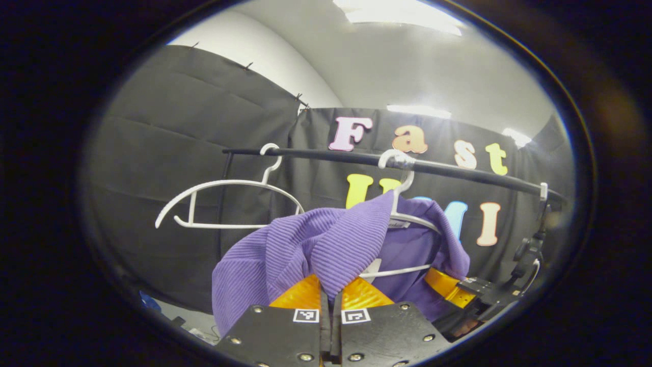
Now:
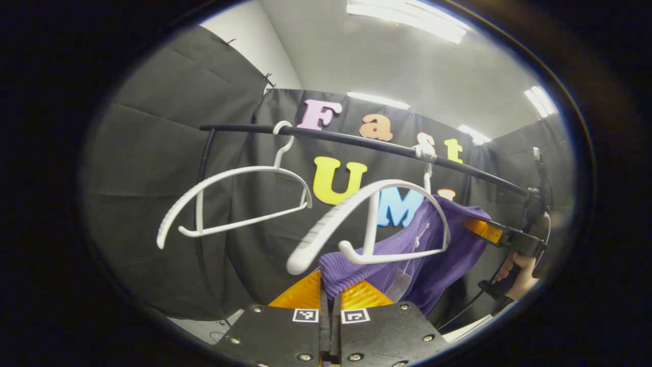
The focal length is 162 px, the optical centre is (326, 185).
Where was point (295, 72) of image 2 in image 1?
[332, 91]
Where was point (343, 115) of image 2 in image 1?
[374, 130]
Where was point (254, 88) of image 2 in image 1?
[287, 109]
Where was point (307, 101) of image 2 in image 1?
[338, 118]
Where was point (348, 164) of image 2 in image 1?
[381, 181]
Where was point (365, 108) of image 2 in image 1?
[397, 121]
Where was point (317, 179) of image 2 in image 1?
[350, 197]
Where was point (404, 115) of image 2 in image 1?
[438, 124]
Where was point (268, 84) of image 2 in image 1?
[301, 105]
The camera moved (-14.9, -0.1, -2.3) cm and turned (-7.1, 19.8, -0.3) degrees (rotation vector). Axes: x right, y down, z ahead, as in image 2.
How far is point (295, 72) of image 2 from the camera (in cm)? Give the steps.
Match in image 1: (332, 91)
Lens distortion: too large to triangulate
Depth by eye ≈ 230.1 cm
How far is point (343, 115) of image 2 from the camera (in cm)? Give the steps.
Match in image 1: (374, 130)
Lens distortion: too large to triangulate
Depth by eye ≈ 113.6 cm
